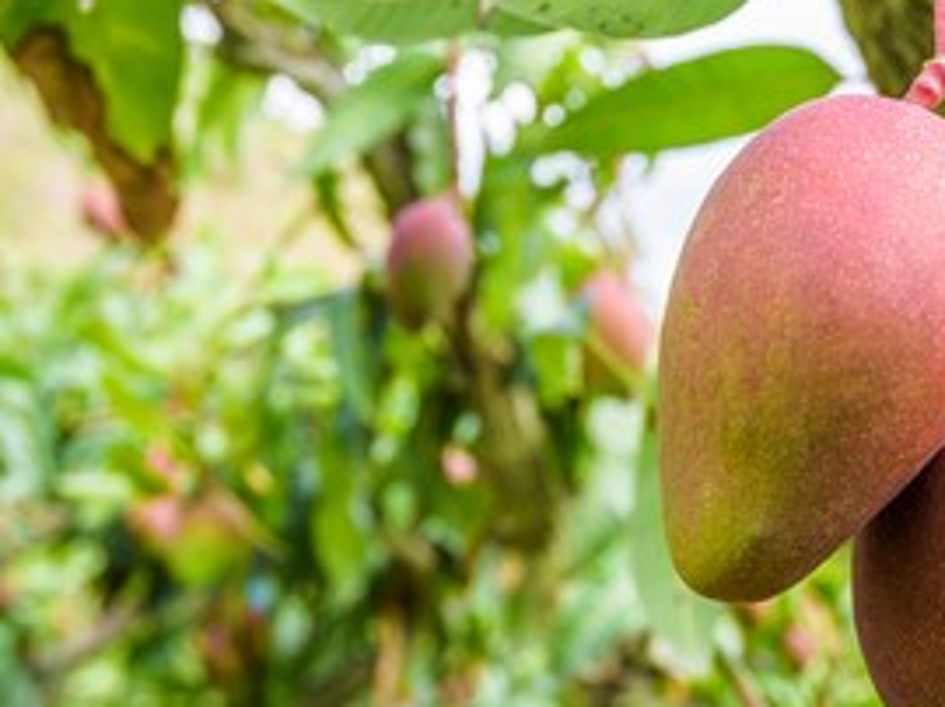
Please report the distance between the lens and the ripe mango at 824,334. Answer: 58.7 centimetres
